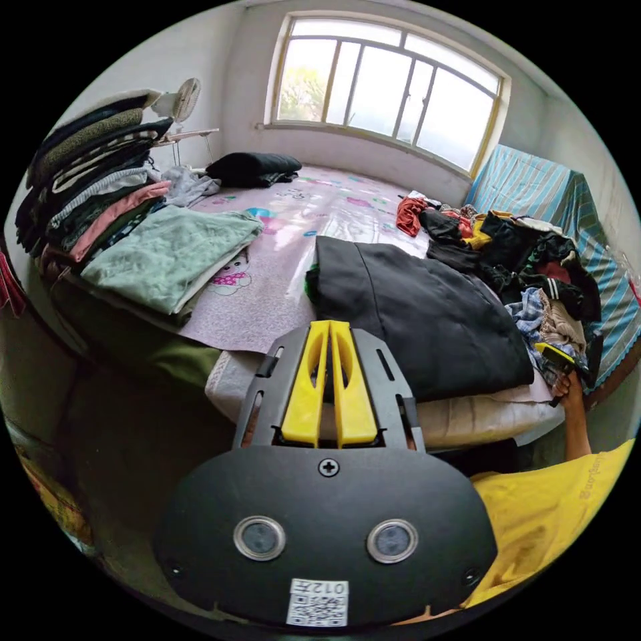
### What's the z-distance of the point at (205,340) from the camera, in inches? Number only.
12.5

### What's the z-distance of the point at (234,408) from the camera, in inches? Number only.
10.8

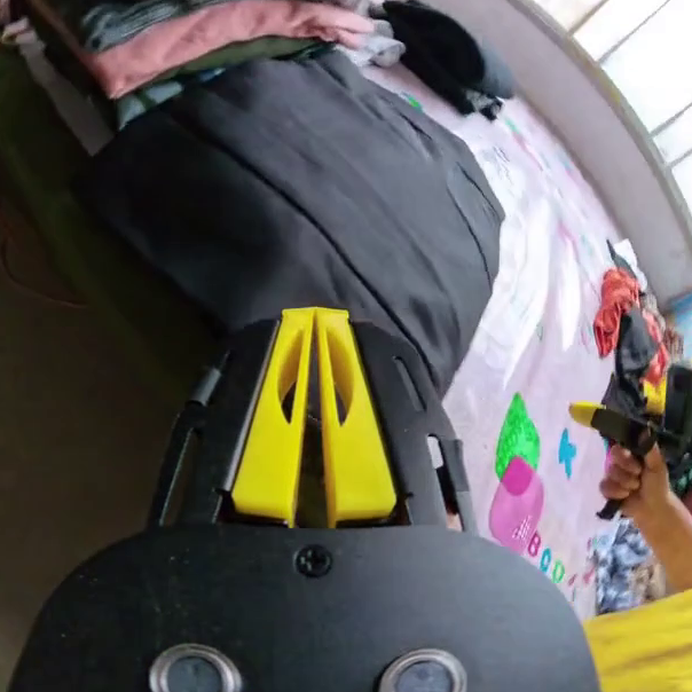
### What's the z-distance of the point at (376,65) from the camera, in inches? Number only.
31.2

### What's the z-distance of the point at (173,223) from the camera, in inches? Number only.
10.9

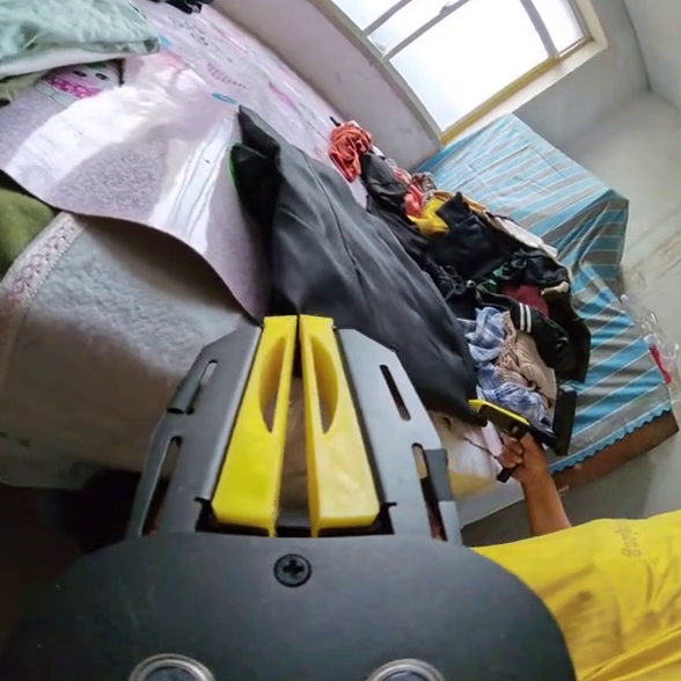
### What's the z-distance of the point at (499,416) from the camera, in inches? Number only.
28.0

### What's the z-distance of the point at (469,101) from the camera, in inches? Number only.
104.4

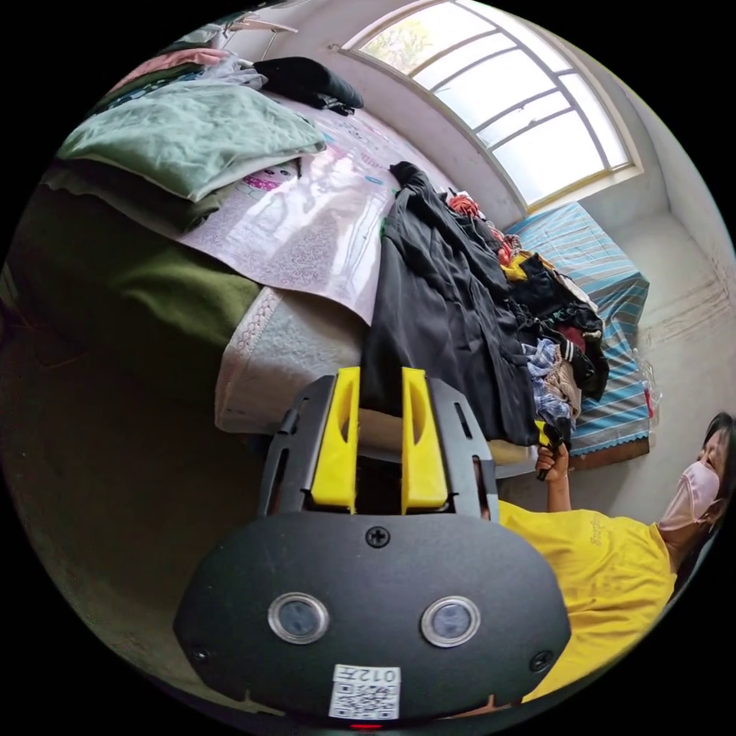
### What's the z-distance of the point at (330,281) from the camera, in inches? Number only.
8.8

### What's the z-distance of the point at (392,326) from the camera, in inches? Number only.
10.0

